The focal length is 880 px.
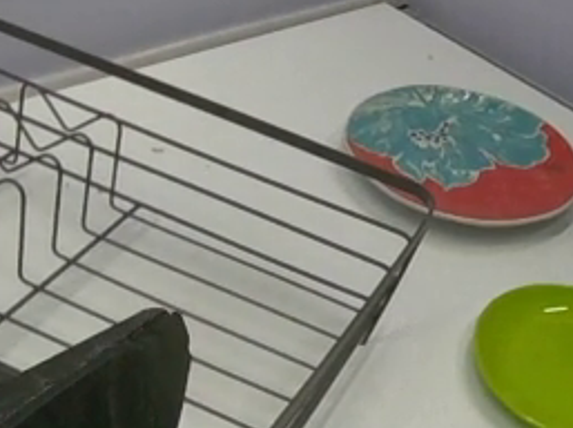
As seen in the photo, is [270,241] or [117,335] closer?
[117,335]

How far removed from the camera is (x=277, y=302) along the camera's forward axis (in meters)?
0.622

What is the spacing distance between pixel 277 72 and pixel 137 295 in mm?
340

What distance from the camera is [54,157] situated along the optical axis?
728 mm

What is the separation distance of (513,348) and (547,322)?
42 millimetres

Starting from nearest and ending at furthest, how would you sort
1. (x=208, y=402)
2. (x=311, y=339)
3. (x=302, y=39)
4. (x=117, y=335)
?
(x=117, y=335), (x=208, y=402), (x=311, y=339), (x=302, y=39)

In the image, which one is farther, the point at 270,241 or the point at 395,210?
the point at 395,210

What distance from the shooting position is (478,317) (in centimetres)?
63.0

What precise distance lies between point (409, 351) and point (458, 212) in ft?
0.493

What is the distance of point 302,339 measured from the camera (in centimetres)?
59.4

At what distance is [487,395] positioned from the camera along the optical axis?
1.875ft

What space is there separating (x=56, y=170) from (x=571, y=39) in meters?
0.569

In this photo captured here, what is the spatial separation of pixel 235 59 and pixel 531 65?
0.353 meters

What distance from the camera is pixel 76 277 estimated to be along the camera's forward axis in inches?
24.53

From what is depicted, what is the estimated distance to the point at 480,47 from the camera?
1047 millimetres

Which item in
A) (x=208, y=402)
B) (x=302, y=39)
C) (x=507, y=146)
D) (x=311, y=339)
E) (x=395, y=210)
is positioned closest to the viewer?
(x=208, y=402)

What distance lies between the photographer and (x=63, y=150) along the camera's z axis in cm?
73.5

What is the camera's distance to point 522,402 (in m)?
0.563

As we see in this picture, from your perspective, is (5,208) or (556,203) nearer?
(5,208)

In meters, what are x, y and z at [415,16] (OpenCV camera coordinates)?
(0.164, -0.251, 1.102)

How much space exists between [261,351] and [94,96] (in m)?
0.330

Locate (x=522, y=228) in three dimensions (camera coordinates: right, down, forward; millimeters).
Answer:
(199, 12, 719)

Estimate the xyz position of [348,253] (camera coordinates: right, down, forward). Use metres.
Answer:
(0.048, 0.029, 0.655)
